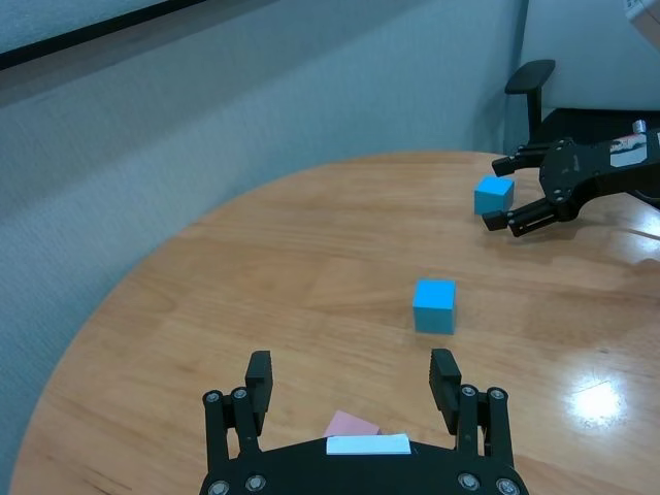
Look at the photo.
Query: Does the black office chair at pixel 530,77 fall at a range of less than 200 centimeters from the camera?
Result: yes
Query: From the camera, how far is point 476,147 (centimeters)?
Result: 123.3 centimeters
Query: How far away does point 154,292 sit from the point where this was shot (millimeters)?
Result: 454 millimeters
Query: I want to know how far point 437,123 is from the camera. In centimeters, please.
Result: 100.6 centimeters
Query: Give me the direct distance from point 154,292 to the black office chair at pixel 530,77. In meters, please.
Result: 1.113 meters
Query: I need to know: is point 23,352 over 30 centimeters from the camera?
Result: yes
